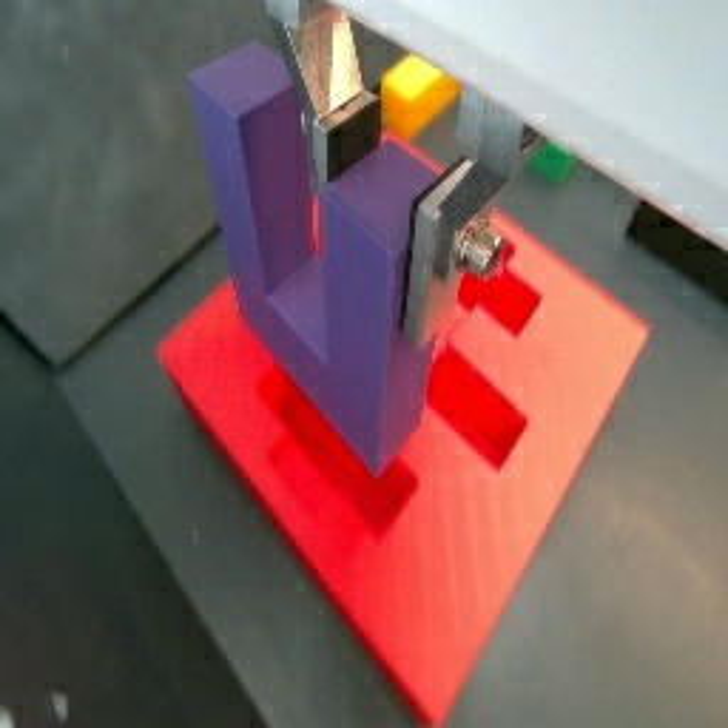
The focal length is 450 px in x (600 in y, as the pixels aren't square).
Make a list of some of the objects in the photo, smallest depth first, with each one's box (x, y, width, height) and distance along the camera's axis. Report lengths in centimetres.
1. red board with slots: [159, 213, 489, 509], 23.3 cm
2. green block: [529, 142, 48, 43], 41.6 cm
3. yellow block: [381, 54, 80, 85], 42.7 cm

